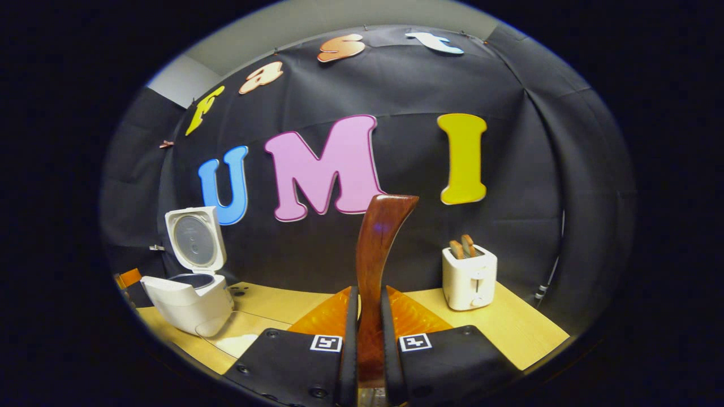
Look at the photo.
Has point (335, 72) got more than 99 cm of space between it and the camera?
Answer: No
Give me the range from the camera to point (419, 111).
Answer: 44.4 cm
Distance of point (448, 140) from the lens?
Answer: 44.6 cm
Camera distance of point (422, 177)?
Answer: 48.0 cm
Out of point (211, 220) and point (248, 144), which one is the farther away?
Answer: Point (248, 144)
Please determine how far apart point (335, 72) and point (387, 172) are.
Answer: 47.1 cm
